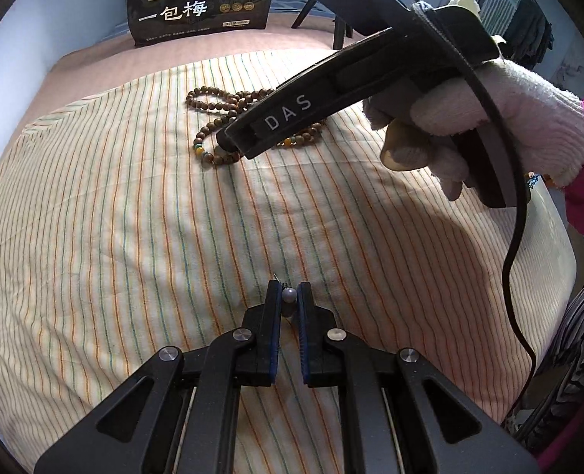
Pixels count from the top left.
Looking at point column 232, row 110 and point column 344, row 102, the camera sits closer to point column 344, row 102.
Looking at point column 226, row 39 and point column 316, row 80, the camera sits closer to point column 316, row 80.
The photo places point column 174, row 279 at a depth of 11.2 cm.
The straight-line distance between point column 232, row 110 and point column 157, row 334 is 16.5 cm.
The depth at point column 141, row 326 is 9.8 cm.
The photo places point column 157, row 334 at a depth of 9.9 cm.
